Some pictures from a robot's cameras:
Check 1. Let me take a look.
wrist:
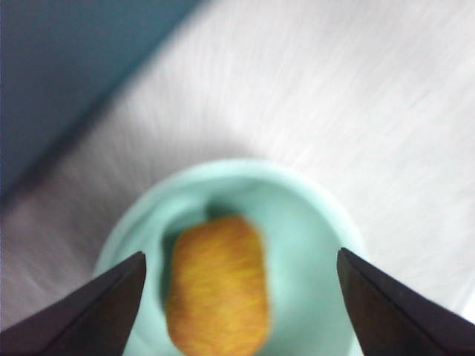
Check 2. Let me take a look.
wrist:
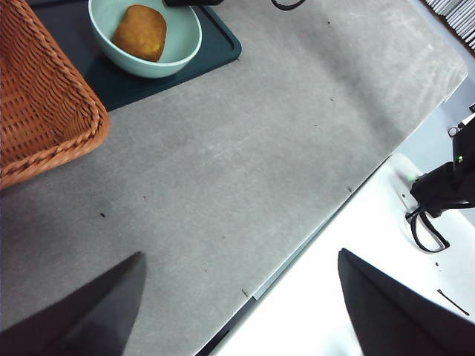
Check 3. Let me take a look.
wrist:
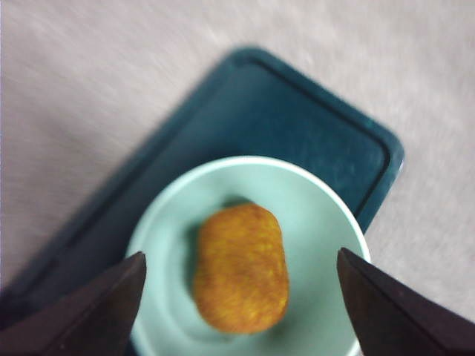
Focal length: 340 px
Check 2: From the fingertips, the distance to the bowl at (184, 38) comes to 0.362 metres.
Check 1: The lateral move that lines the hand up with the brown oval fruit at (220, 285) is 0.011 metres left.
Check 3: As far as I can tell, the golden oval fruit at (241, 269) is 0.180 metres from the camera.
